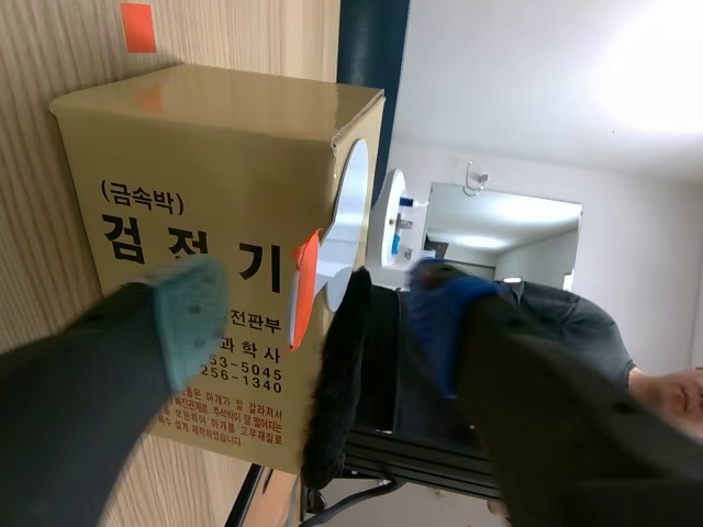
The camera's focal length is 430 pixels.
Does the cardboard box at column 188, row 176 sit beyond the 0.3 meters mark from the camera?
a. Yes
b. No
b
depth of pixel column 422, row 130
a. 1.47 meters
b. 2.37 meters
b
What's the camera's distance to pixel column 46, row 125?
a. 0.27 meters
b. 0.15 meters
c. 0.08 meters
b
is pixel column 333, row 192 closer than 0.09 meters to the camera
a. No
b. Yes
a
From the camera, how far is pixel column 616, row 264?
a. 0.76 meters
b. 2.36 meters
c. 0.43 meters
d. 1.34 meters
b
